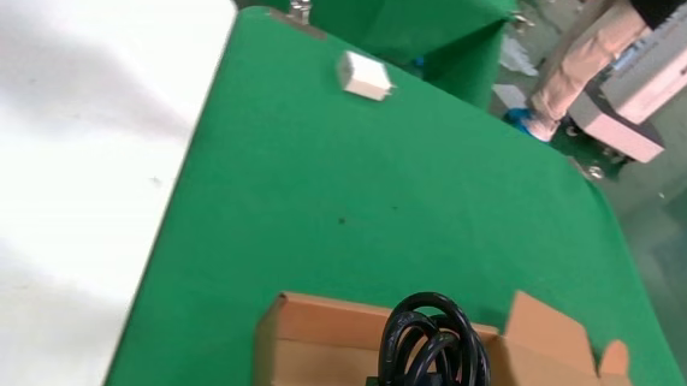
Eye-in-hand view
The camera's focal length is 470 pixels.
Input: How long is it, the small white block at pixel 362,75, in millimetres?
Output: Around 69 millimetres long.
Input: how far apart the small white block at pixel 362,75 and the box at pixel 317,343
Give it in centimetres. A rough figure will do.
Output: That's roughly 34 centimetres.
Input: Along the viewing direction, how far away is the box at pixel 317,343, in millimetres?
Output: It's about 326 millimetres away.
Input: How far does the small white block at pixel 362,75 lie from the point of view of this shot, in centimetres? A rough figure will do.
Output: 55 centimetres or so.
